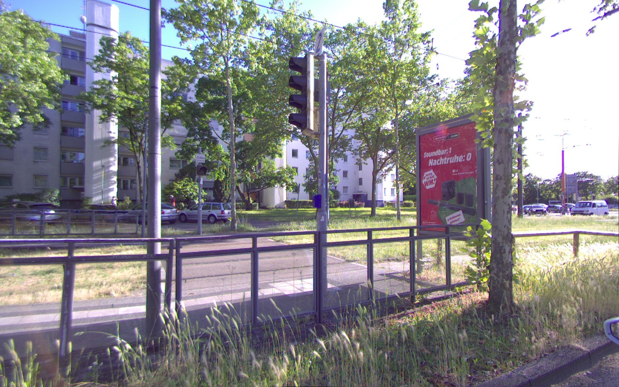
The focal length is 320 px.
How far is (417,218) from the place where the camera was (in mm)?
5973

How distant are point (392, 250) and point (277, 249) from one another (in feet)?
10.4

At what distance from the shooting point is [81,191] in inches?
1386

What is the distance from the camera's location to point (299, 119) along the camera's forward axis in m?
4.57

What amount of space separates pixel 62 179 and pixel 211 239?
121ft

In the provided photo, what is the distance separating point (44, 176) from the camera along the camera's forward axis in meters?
33.8

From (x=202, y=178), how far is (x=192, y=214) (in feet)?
71.1

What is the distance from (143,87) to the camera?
106 inches

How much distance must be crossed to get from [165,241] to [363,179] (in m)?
49.3

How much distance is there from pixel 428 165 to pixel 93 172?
36.4 metres

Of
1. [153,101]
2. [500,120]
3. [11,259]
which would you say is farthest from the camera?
[11,259]

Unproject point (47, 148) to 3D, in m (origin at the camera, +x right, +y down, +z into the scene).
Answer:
(-28.02, -4.81, 33.70)

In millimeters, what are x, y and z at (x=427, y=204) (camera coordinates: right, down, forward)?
(2108, 155, 5796)

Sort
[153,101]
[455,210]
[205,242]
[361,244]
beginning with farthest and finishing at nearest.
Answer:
1. [205,242]
2. [361,244]
3. [455,210]
4. [153,101]

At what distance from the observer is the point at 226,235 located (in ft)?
39.8

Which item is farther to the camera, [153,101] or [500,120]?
[500,120]

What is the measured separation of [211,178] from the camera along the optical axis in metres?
43.7

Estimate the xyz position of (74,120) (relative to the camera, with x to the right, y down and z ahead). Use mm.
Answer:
(-26614, -8109, 35562)

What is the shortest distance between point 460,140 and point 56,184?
41.5 metres

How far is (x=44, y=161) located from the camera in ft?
110

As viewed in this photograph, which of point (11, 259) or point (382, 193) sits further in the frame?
point (382, 193)

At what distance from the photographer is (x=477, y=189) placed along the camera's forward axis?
4.93 metres

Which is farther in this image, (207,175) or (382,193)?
(382,193)
